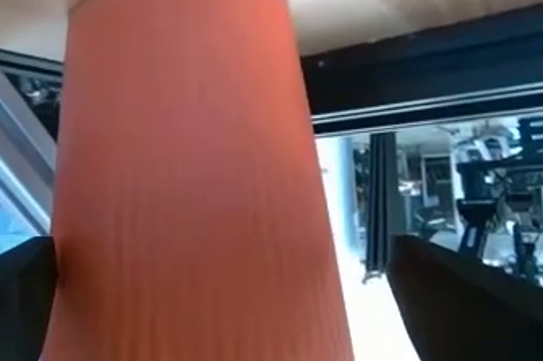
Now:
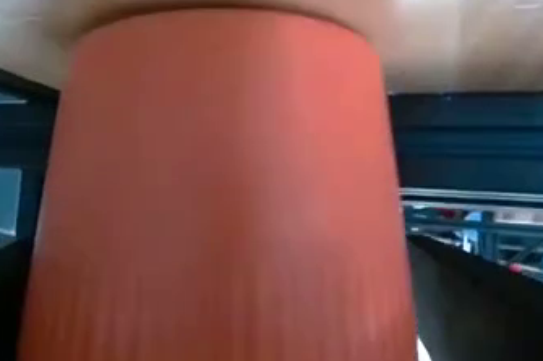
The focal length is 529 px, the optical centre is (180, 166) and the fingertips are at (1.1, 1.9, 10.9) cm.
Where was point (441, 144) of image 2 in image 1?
[417, 72]
